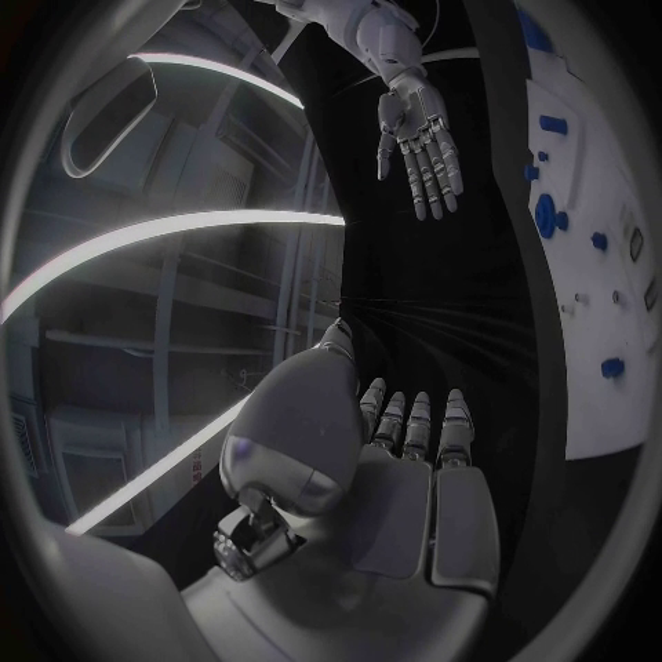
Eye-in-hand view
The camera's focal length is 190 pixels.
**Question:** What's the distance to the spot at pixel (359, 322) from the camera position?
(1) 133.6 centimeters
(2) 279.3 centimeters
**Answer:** (1)

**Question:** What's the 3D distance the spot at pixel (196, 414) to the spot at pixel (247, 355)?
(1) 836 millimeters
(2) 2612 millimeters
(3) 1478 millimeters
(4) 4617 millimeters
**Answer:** (1)

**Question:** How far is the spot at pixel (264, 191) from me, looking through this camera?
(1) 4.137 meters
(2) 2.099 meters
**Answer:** (2)

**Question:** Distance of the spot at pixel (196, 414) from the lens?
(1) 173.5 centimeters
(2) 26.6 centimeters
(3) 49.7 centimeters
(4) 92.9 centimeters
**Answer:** (1)

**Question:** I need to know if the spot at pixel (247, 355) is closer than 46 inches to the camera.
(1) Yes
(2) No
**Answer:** (2)

